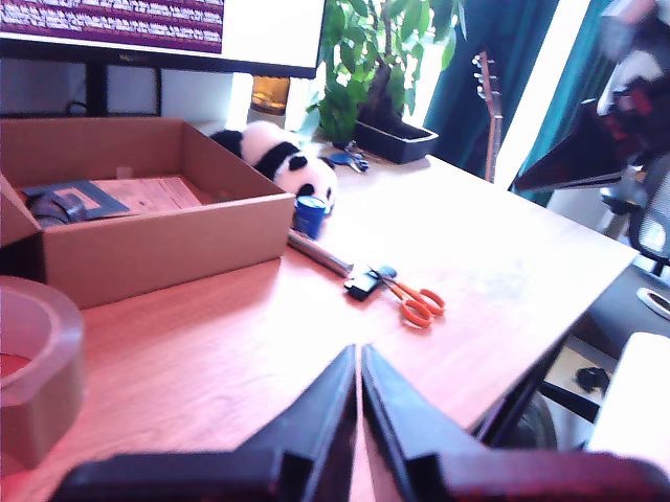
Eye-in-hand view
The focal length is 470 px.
Question: distance from camera to the surface at (586,244)? A rough figure will do. Tell me briefly.
Answer: 70 centimeters.

Question: 20 centimeters — is the surface at (8,349) closer than that to the camera?
Answer: no

Question: The surface at (168,421) vs the surface at (545,233): is the first one nearer the camera?
Answer: yes

Question: Determine whether the surface at (158,325) is positioned at a distance of less than 80 centimeters from the camera.
Answer: yes

Question: Is the surface at (185,384) further back in the scene than the surface at (124,178)?
Answer: no

